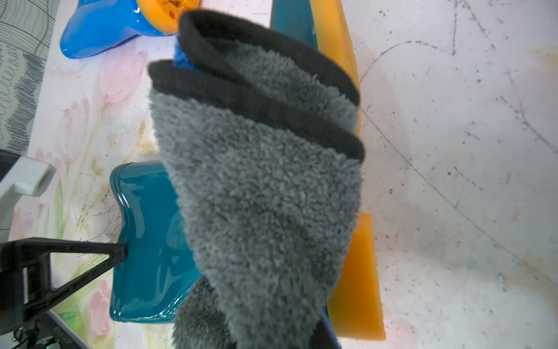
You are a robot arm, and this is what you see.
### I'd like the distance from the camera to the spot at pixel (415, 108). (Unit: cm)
About 15.9 cm from the camera.

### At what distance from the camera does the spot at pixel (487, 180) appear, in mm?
Close to 139 mm.

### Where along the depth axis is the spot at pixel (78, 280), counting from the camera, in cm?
Close to 19.5 cm.

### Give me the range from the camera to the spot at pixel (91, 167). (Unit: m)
Roughly 0.309 m from the viewpoint.

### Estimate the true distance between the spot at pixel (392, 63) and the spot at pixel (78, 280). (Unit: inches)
My estimate is 13.9 in.

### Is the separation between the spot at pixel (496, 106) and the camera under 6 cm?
no

